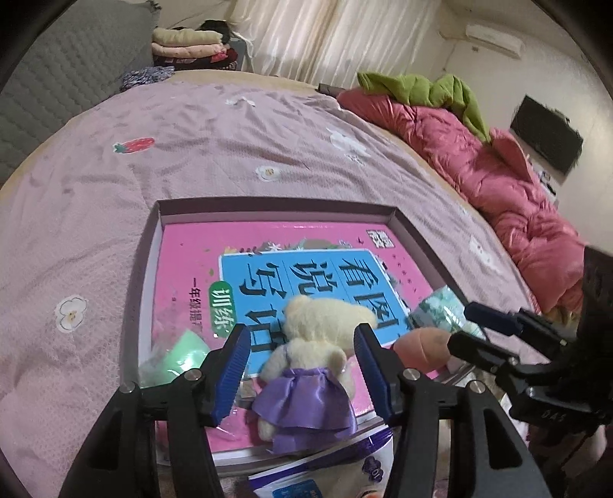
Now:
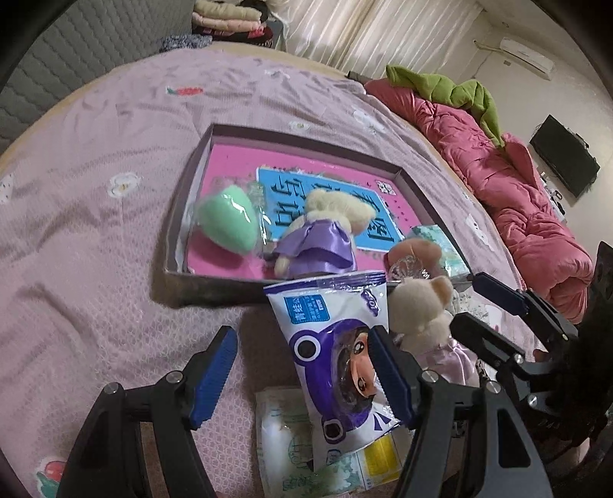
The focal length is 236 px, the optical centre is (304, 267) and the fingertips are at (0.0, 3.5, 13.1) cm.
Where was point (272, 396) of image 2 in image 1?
out of view
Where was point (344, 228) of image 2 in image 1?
[337, 370]
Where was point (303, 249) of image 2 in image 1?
[287, 424]
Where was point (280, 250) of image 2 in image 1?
[260, 411]
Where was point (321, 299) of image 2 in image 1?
[313, 484]
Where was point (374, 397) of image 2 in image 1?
out of view
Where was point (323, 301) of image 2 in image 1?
[316, 486]
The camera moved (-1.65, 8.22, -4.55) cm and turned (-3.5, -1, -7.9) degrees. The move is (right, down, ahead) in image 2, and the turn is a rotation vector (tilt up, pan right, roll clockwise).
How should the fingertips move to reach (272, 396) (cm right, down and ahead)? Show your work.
In image 1: out of view, so can't triangulate
Estimated depth ≈ 12.0 cm
Right of the camera ≈ -1.8 cm
Down from the camera ≈ 7.4 cm
From the fingertips = (right, down, depth) - fingertips = (-1.8, 7.4, 12.0) - (0.0, 3.5, 13.1) = (-1.8, 3.9, -1.1) cm
Would the fingertips close on that exact spot? no
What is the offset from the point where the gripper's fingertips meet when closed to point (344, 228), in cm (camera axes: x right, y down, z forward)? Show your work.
In image 1: (337, 370)
Lens distortion: small
Without the rotation = (337, 370) rotated by (3.5, 1, 7.9) degrees = (327, 357)
Shift in y = 357 - 228 = 129 px
Pixels from centre = 357 - 267 = 90 px
Depth = (focal length * move down - pixels from centre * move ahead) / shift = (236 * 8.22 - 90 * (-4.55)) / 129 = (1939.92 - (-409.5)) / 129 = 2349.42 / 129 = 18.2 cm
Right of the camera = (x - centre x) * depth / focal length = (344 - 304) * 18.2 / 236 = 3.1 cm
Down from the camera = (y - centre y) * depth / focal length = (228 - 267) * 18.2 / 236 = -3.0 cm
From the fingertips = (right, down, depth) - fingertips = (3.1, -3.0, 18.2) - (0.0, 3.5, 13.1) = (3.1, -6.5, 5.1) cm
Would the fingertips close on that exact spot? no
